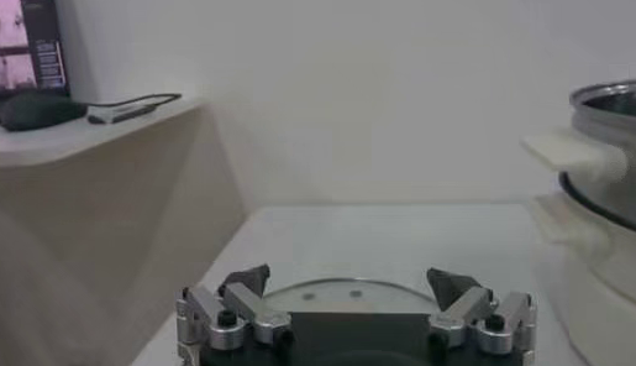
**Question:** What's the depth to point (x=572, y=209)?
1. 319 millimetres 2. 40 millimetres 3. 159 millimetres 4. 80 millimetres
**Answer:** 1.

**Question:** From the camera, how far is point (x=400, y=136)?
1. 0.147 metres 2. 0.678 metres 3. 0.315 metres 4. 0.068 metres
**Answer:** 2.

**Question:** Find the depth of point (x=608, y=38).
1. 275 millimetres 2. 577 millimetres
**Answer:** 2.

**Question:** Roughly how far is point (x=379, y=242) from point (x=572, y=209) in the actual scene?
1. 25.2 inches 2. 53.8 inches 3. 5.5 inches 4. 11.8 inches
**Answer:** 4.

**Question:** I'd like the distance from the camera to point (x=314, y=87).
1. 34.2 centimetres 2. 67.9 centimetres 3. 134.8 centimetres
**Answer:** 2.

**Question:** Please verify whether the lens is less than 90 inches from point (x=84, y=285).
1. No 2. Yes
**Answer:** 2.

